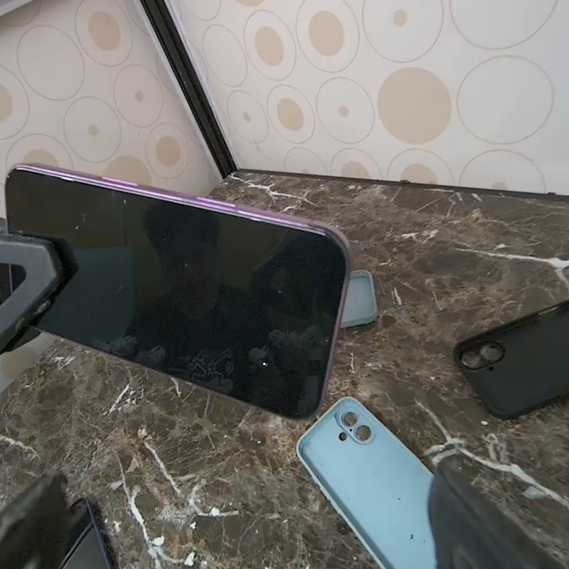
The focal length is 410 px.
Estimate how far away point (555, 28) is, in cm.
41.3
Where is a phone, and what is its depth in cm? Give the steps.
Pixel: (206, 287)
Edge pixels: (147, 366), (186, 196)
Size in the image = √((186 - 147)² + (366 - 196)²) = 174 px
Physical size ≈ 6.9 cm
Distance = focal length · physical size / size in the image = 410 · 6.9 / 174 = 16.3 cm
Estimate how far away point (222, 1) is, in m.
0.658
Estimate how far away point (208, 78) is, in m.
0.793
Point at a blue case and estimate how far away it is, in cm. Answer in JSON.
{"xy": [375, 481], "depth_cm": 33.6}
